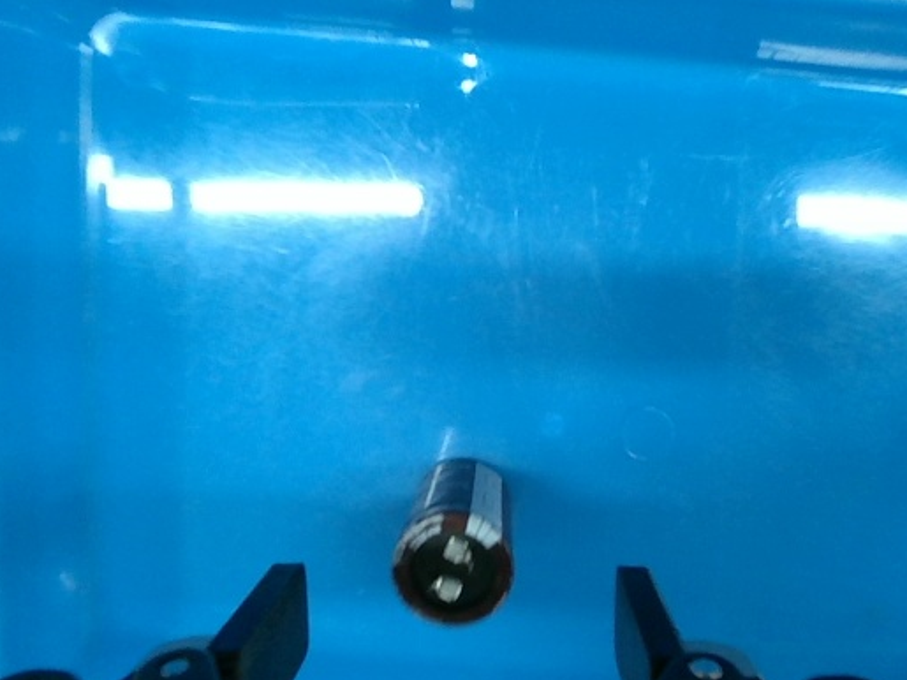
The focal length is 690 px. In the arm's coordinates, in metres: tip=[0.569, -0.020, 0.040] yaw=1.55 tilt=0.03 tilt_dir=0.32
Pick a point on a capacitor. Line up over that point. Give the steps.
Capacitor: pixel (451, 571)
Spot straight below the gripper: (459, 616)
Error right in the picture ~ -0.002 m
Error up in the picture ~ 0.012 m
Picture right, in the arm's axes = (cos(yaw), sin(yaw)) = (cos(1.55), sin(1.55)) = (0.021, 1.000)
Picture up, in the arm's axes = (-sin(yaw), cos(yaw)) = (-1.000, 0.021)
Move = error right * picture right + error up * picture up = -0.002 * (0.021, 1.000) + 0.012 * (-1.000, 0.021) = (-0.012, -0.002) m
New position = tip + move = (0.569, -0.020) + (-0.012, -0.002) = (0.557, -0.022) m
Distance to move = sqrt((-0.012)**2 + (-0.002)**2) = 0.012 m
Lined up before moving (within 0.02 m)? 0.012 < 0.02, so yes
